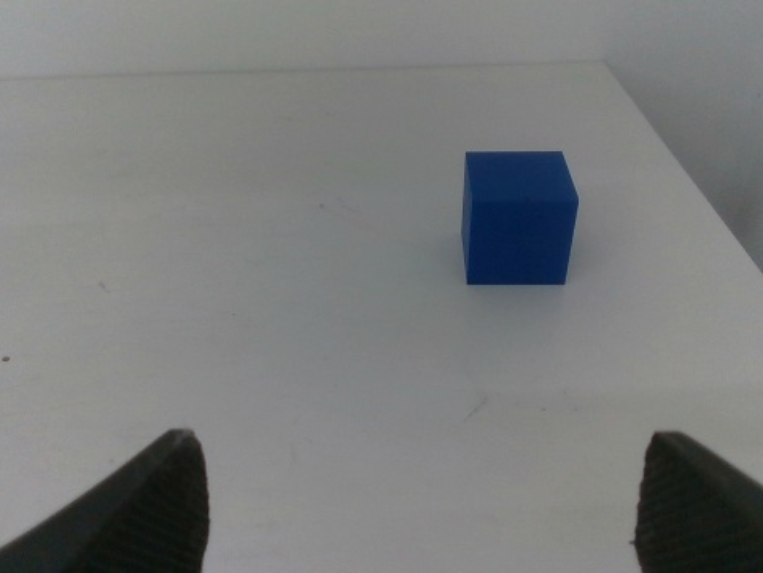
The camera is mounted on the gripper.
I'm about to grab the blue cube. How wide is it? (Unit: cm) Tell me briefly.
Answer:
Around 5.4 cm, I'd say.
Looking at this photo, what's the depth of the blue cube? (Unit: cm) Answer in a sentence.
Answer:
I'd say 34.6 cm.
